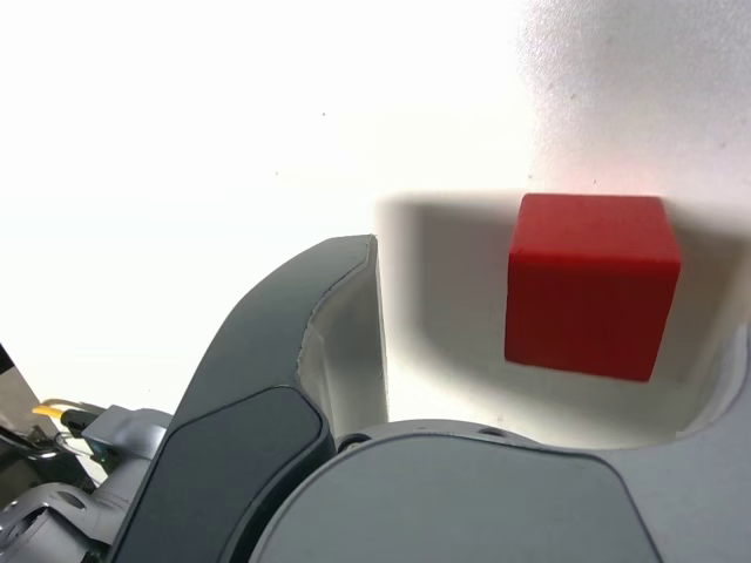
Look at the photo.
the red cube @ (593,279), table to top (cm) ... 4
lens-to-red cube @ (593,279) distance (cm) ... 11
